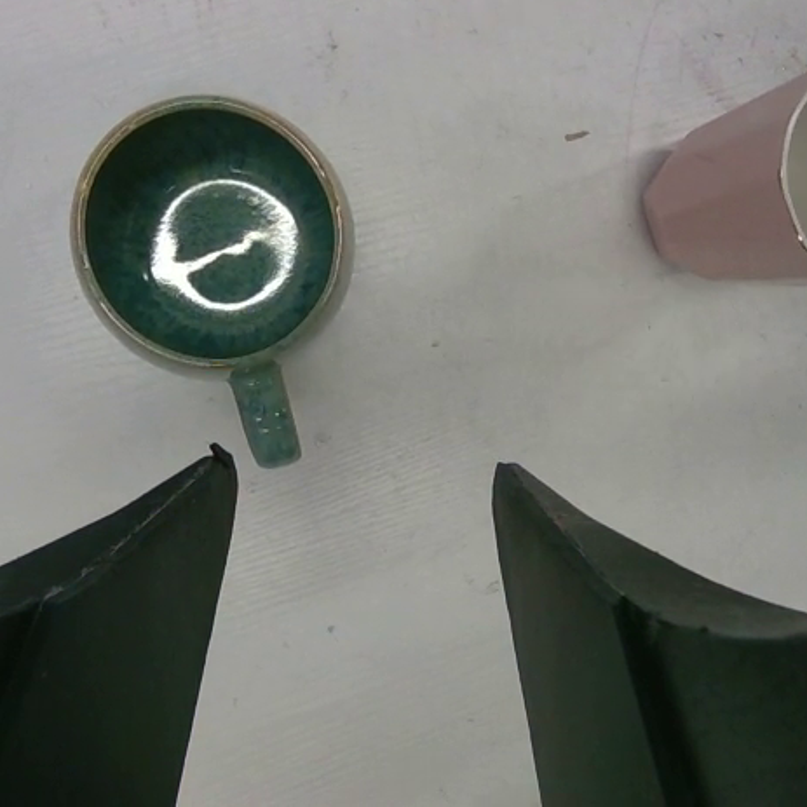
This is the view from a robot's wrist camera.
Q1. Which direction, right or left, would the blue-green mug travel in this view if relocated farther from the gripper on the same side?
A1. left

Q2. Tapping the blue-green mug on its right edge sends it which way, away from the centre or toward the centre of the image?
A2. away from the centre

